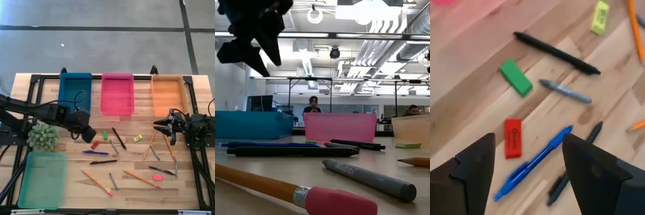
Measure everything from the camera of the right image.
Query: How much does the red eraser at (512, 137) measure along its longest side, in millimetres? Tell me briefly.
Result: The estimated length of the red eraser at (512, 137) is 51 mm.
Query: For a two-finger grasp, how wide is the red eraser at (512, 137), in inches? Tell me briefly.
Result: The red eraser at (512, 137) is roughly 0.8 in across.
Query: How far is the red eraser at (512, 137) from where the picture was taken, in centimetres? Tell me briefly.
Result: The camera is separated from the red eraser at (512, 137) by 24.7 cm.
